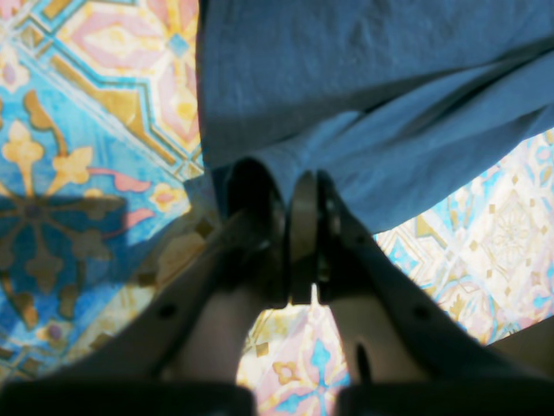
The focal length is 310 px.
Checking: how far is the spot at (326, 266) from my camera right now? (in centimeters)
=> 9.6 cm
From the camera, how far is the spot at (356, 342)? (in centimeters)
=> 8.1 cm
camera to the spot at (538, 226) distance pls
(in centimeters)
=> 25.7 cm
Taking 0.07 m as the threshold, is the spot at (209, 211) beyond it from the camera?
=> yes
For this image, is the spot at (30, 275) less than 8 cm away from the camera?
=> no
